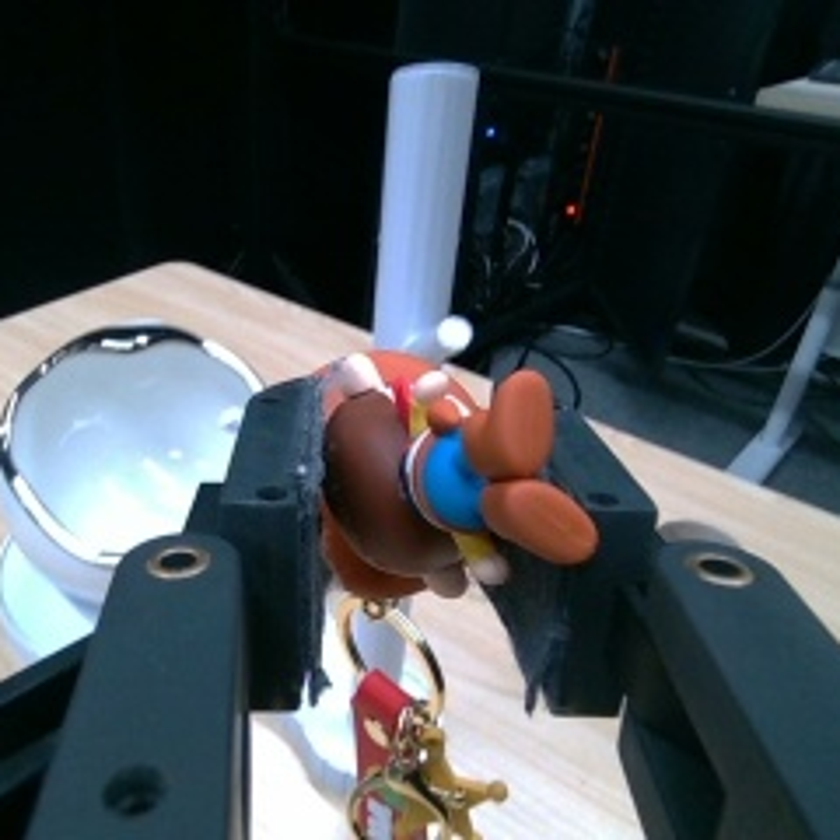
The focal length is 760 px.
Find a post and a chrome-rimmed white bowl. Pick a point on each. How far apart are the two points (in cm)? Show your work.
Post: at (425, 194), depth: about 18.0 cm
Chrome-rimmed white bowl: at (110, 435), depth: about 38.7 cm
Offset in the image plane: about 15.1 cm
Depth offset = 38.7 - 18.0 = 20.7 cm
Distance = sqrt(offset in the image plane^2 + depth offset^2) = sqrt(15.1^2 + 20.7^2) = 25.6 cm
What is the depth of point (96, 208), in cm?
114.4
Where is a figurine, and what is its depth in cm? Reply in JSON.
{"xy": [442, 474], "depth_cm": 9.0}
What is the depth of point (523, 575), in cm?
8.7
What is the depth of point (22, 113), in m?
1.00
